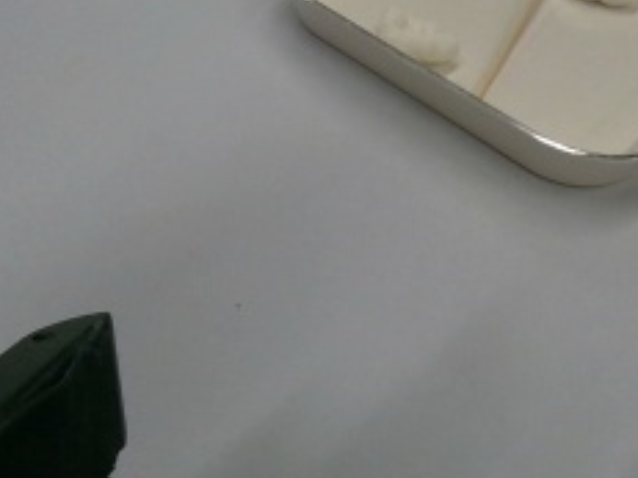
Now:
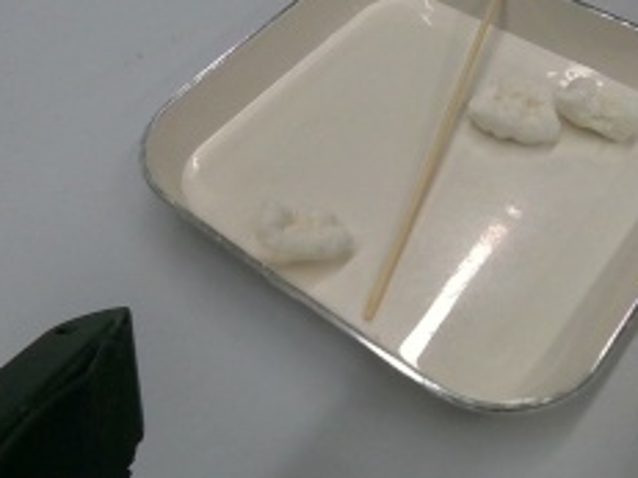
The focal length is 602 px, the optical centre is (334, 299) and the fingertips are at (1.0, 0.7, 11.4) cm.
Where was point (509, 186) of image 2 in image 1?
[595, 35]
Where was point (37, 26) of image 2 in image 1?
out of view
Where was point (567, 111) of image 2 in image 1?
out of view
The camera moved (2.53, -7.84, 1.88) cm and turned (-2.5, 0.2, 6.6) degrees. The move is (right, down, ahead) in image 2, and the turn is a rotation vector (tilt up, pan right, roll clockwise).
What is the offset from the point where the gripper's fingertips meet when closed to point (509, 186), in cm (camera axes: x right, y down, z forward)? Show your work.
Same point in image 1: (595, 35)
Lens distortion: small
With the camera's turn undone = (595, 35) rotated by (2.5, -0.2, -6.6) degrees = (564, -25)
Disparity in y = -25 - 186 = -211 px
Pixels from centre = -25 - 299 = -324 px
Depth = (focal length * move down - pixels from centre * move ahead) / disparity = (602 * (-7.84) - (-324) * 1.88) / (-211) = (-4719.68 - (-609.12)) / (-211) = -4110.56 / (-211) = 19.5 cm
Right of the camera = (x - centre x) * depth / focal length = (509 - 334) * 19.5 / 602 = 5.7 cm
Down from the camera = (y - centre y) * depth / focal length = (186 - 299) * 19.5 / 602 = -3.7 cm
From the fingertips = (right, down, depth) - fingertips = (5.7, -3.7, 19.5) - (1.0, 0.7, 11.4) = (4.7, -4.4, 8.1) cm
Between the fingers? no
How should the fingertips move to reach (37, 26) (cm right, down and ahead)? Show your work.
Same point in image 1: out of view, so can't triangulate
Estimated depth ~ 24.2 cm
Right of the camera ~ -12.1 cm
Down from the camera ~ -11.1 cm
From the fingertips = (right, down, depth) - fingertips = (-12.1, -11.1, 24.2) - (1.0, 0.7, 11.4) = (-13.1, -11.8, 12.8) cm
Between the fingers? no
